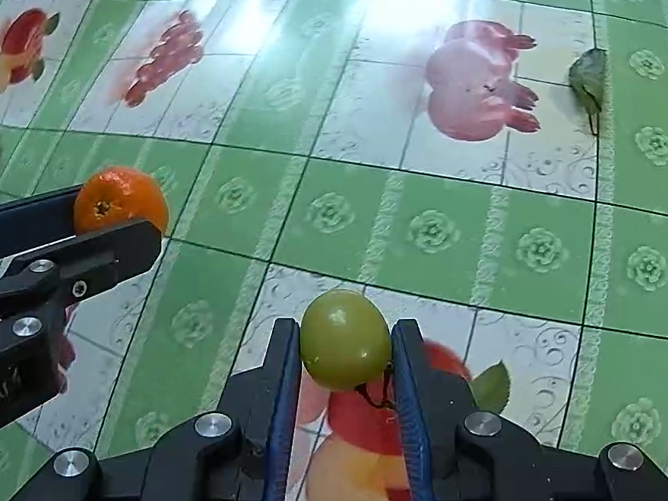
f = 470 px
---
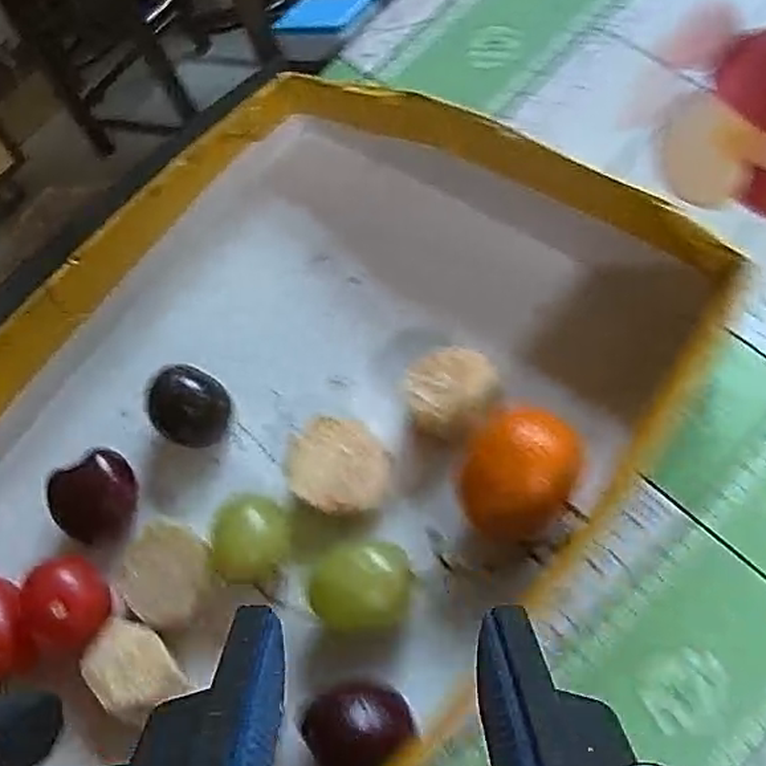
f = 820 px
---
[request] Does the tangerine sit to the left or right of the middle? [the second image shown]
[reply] Right
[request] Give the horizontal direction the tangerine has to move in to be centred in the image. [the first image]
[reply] Right
